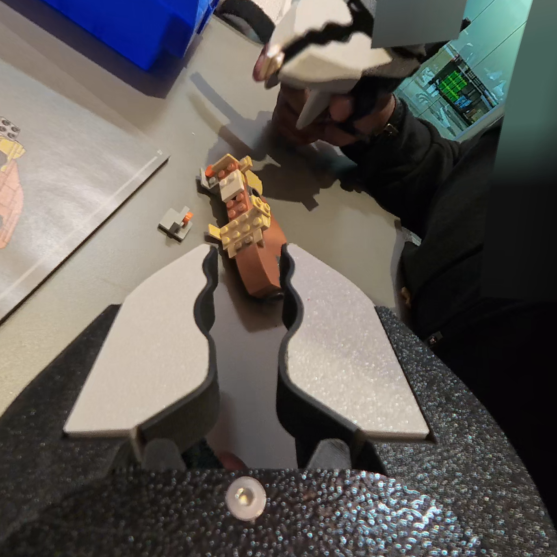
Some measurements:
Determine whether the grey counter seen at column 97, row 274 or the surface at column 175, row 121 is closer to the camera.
The grey counter seen at column 97, row 274 is nearer.

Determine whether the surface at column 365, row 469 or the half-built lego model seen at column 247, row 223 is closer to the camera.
The surface at column 365, row 469 is nearer.

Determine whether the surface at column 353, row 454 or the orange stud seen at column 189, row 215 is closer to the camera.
The surface at column 353, row 454 is nearer.

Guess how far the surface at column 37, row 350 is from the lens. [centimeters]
The depth is 11.7 centimeters.

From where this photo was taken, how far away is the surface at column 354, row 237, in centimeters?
The depth is 32.6 centimeters.

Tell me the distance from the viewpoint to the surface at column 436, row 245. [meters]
Depth: 0.325 meters.

